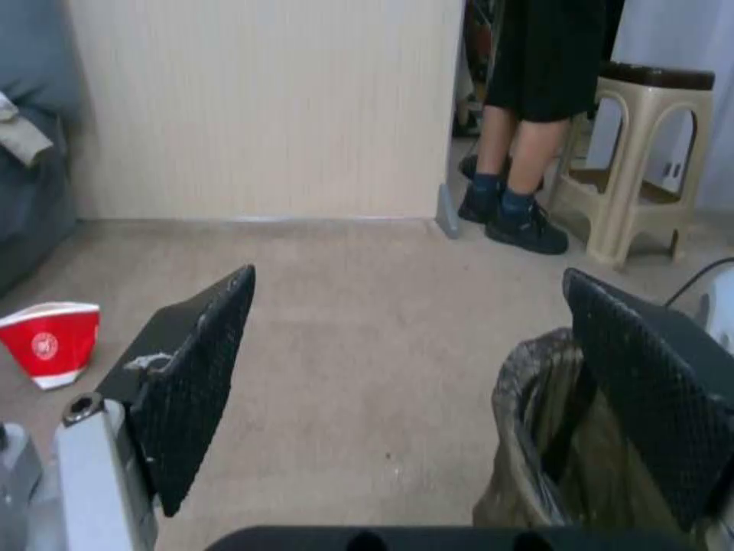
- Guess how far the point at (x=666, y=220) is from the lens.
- 120.2 centimetres or so.
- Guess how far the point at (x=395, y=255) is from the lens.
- 114.8 centimetres or so.
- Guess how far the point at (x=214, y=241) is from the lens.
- 112.4 centimetres or so.
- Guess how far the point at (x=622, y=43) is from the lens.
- 156.9 centimetres or so.
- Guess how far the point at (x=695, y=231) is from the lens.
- 147.6 centimetres or so.
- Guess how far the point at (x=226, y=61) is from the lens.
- 108.1 centimetres or so.
